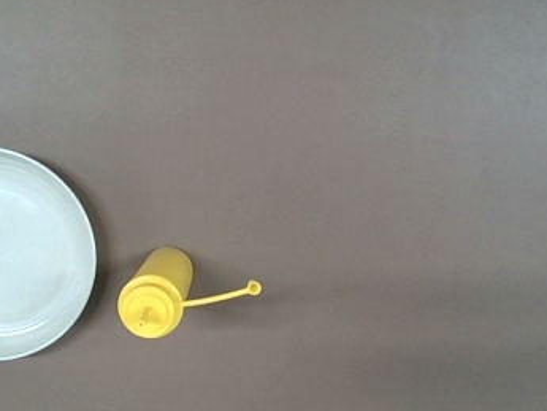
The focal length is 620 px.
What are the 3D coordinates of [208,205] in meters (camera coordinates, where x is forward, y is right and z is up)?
(0.579, -0.062, 0.000)

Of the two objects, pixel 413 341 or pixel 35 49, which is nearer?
pixel 35 49

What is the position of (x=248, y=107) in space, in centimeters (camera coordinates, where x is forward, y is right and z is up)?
(57.3, -2.4, 9.1)

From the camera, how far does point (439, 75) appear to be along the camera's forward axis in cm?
58.5

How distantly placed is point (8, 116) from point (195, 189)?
0.185m

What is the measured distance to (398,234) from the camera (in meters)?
0.597

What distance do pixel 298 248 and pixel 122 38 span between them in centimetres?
25.4

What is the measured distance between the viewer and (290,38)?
1.872 feet

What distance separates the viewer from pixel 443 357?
24.14 inches

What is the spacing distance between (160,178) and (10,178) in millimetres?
138

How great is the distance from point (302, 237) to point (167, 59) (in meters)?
0.208

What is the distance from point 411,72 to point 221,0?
188mm

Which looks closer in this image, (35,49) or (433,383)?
(35,49)

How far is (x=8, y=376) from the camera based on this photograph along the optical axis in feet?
1.903

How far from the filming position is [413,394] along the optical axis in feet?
2.016

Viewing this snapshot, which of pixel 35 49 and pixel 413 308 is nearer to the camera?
pixel 35 49

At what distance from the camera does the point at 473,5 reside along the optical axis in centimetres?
58.1

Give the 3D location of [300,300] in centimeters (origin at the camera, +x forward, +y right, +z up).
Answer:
(59.5, 2.6, -9.3)

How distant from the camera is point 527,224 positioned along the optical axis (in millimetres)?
607

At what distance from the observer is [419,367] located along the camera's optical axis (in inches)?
24.10

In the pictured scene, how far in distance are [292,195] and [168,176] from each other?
11.8 cm
